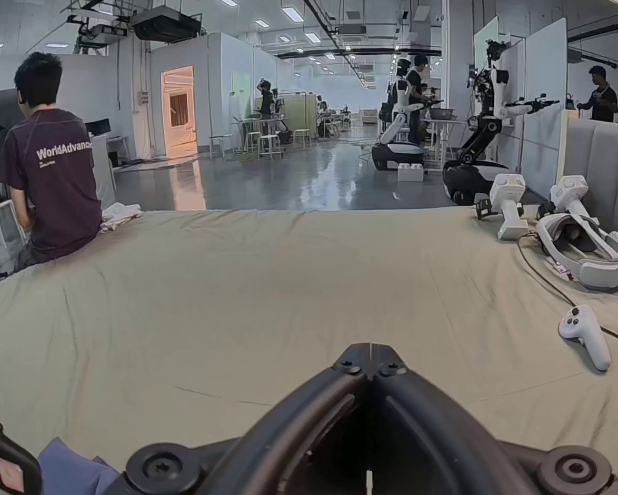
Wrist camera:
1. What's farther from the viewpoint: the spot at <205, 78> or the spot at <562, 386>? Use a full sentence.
Seen from the camera, of the spot at <205, 78> and the spot at <562, 386> the further one is the spot at <205, 78>.
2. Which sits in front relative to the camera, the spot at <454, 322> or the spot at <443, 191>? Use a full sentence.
Comparing how far the spot at <454, 322> and the spot at <443, 191> are from the camera, the nearer is the spot at <454, 322>.
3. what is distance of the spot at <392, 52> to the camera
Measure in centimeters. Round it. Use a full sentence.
The scene depth at the spot at <392, 52> is 563 cm.
